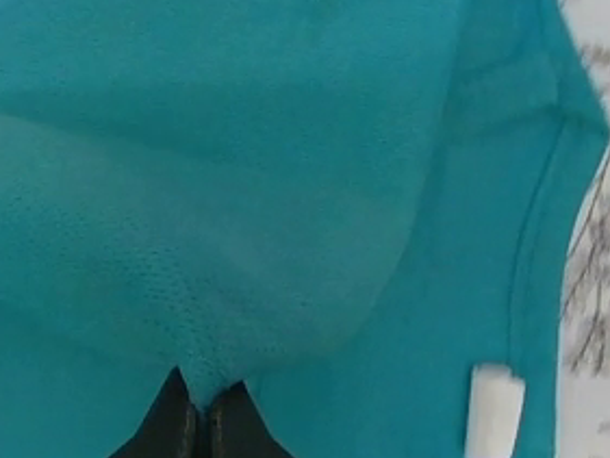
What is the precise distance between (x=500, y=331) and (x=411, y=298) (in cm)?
2.6

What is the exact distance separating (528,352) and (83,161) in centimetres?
12.8

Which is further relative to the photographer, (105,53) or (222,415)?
(105,53)

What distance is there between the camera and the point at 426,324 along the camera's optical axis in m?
0.234

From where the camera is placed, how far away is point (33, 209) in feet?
0.635

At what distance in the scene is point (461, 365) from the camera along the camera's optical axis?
23.7cm

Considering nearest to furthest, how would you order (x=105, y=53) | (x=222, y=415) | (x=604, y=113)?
(x=222, y=415) → (x=105, y=53) → (x=604, y=113)

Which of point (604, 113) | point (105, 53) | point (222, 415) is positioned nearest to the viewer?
point (222, 415)

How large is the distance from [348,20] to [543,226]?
0.248 feet

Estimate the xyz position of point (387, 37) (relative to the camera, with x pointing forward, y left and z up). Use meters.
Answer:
(0.217, -0.020, 0.047)

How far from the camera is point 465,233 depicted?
9.14 inches

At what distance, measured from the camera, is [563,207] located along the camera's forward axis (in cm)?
23.4

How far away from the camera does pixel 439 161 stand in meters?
0.228

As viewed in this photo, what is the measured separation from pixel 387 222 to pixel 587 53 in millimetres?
69

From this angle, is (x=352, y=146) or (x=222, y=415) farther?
(x=352, y=146)

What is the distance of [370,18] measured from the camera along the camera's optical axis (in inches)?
8.52

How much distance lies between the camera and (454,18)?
0.221m

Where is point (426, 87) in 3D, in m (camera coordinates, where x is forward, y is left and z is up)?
(0.221, -0.030, 0.035)

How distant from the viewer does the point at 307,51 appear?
0.214 m

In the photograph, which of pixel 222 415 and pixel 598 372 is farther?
pixel 598 372

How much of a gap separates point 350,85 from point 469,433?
100 mm

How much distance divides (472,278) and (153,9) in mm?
109

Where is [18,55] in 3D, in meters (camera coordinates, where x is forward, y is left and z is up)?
(0.207, 0.071, 0.043)
